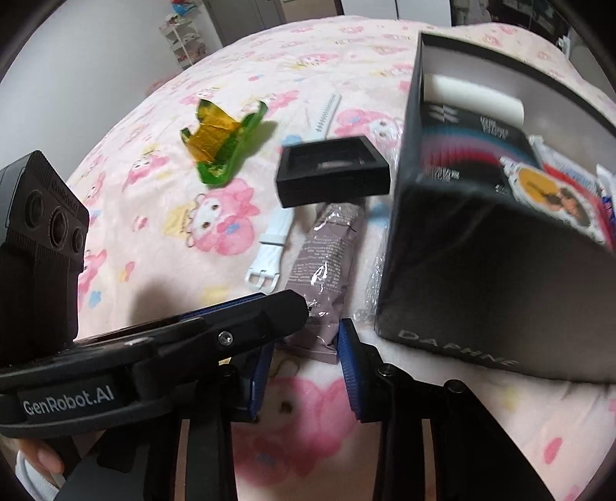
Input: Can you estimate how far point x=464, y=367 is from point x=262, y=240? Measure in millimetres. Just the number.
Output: 146
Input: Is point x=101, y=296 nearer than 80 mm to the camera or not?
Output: No.
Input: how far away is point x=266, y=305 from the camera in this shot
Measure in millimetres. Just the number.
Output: 91
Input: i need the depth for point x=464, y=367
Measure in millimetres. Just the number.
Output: 96
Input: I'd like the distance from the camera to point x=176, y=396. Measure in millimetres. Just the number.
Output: 65
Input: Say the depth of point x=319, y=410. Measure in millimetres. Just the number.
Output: 102
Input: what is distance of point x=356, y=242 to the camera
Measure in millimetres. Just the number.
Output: 137
